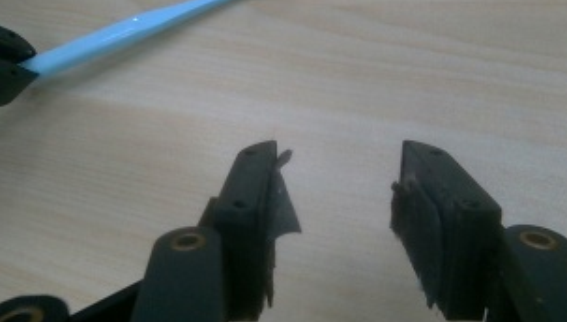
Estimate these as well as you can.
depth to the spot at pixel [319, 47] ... 17.5 cm
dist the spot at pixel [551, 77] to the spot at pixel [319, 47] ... 9.1 cm
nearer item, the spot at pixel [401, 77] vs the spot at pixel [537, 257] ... the spot at pixel [537, 257]
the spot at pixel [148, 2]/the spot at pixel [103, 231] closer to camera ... the spot at pixel [103, 231]
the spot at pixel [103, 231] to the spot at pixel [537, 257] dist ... 15.8 cm
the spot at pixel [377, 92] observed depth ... 16.2 cm
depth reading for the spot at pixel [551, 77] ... 14.6 cm
